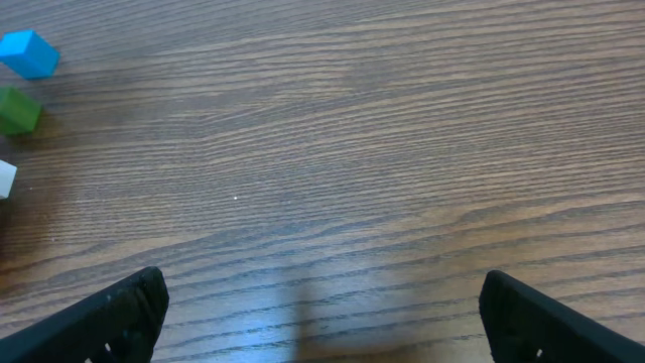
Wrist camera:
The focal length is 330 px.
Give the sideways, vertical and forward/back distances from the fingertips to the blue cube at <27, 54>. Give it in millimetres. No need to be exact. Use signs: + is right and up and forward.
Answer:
-249, 40, 214
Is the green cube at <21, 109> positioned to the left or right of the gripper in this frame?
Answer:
left
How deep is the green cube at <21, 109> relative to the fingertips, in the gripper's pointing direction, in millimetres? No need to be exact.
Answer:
175
